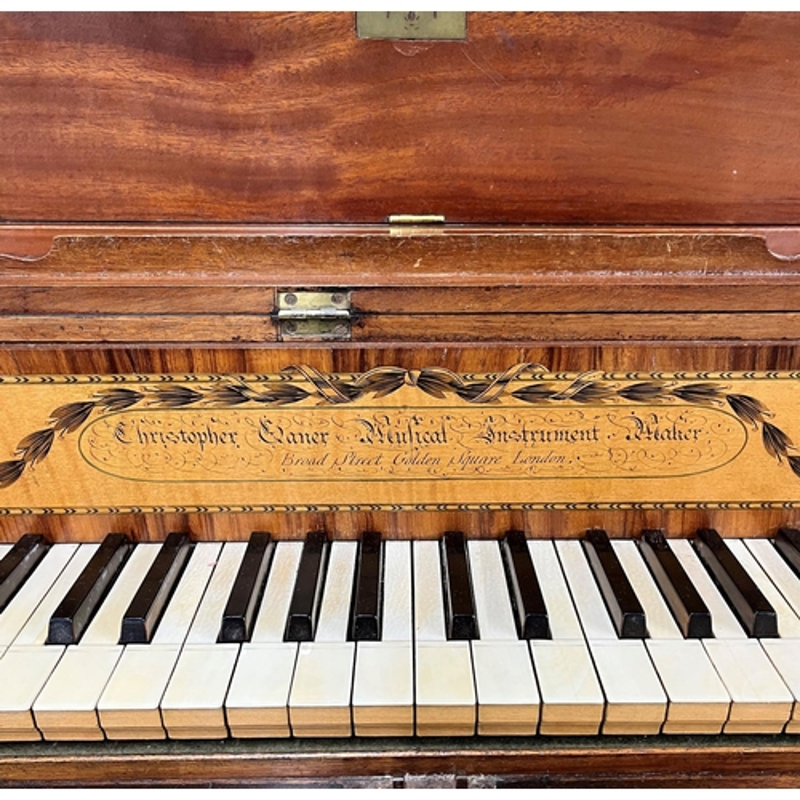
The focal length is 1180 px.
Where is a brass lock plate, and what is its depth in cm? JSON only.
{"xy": [412, 24], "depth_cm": 45.3}
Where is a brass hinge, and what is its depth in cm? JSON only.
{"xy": [314, 316], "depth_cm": 47.2}
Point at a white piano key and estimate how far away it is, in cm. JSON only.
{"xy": [156, 658], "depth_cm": 45.7}
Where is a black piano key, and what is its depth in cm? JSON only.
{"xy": [156, 591], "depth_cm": 47.9}
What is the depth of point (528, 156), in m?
0.469
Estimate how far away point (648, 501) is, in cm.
50.7
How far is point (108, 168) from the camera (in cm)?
46.9
